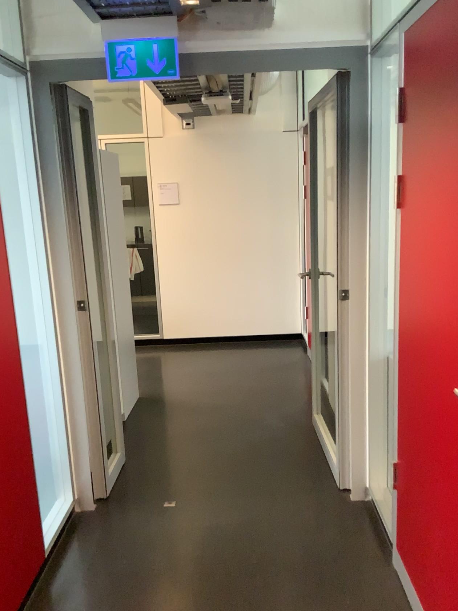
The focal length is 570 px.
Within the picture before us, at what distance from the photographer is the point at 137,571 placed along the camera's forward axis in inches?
97.2

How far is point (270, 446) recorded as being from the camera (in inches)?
143

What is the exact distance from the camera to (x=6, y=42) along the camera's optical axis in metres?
2.47

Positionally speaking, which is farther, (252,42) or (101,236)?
(101,236)

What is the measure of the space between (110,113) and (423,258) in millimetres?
3312

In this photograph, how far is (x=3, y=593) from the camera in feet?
6.82

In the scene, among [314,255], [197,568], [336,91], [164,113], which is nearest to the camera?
[197,568]

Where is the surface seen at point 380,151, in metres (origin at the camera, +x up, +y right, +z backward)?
(0.68, 0.67, -2.53)

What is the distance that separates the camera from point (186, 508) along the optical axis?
295 centimetres

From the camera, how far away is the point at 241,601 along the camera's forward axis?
2.25 metres

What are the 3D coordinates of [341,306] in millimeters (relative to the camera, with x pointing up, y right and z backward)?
(-9, 679, -3448)

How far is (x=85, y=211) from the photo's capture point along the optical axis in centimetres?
287

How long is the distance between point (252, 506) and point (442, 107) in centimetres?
212

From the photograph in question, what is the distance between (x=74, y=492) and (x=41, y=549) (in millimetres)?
491

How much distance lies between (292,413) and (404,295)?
2.21 metres

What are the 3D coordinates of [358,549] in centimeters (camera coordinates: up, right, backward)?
(-109, 58, -255)

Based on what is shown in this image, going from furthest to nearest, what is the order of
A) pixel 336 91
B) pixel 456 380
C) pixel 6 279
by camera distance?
pixel 336 91
pixel 6 279
pixel 456 380

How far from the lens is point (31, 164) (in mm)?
2645

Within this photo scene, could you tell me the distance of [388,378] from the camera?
2.60m

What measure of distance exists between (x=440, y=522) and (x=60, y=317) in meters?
1.89

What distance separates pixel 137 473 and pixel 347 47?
250 cm

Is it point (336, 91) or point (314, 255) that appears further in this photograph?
point (314, 255)

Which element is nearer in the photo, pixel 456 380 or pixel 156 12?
pixel 456 380
